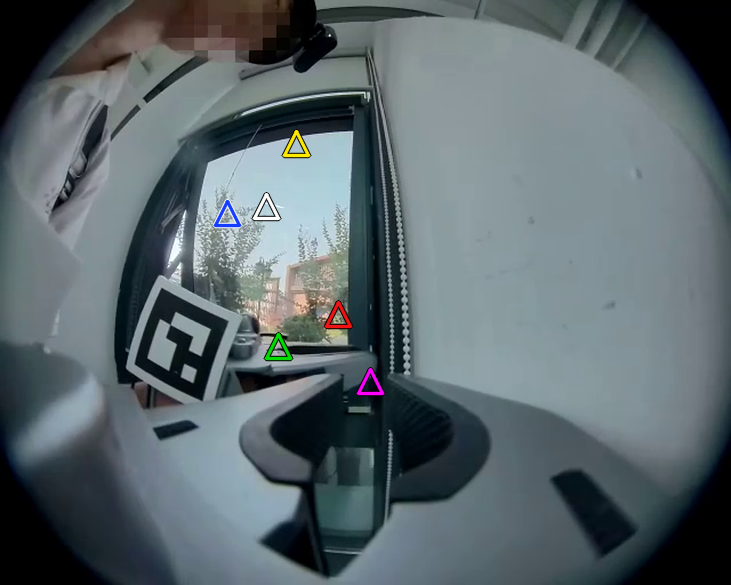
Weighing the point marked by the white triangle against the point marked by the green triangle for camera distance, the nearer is the point marked by the green triangle.
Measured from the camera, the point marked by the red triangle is 47.8 centimetres away.
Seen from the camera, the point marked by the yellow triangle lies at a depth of 47.4 centimetres.
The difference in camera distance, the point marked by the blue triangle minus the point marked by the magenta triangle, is 24.5 centimetres.
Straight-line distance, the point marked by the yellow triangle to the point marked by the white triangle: 25.6 centimetres.
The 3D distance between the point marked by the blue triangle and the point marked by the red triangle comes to 52.7 centimetres.
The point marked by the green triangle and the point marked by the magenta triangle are 14.3 centimetres apart.
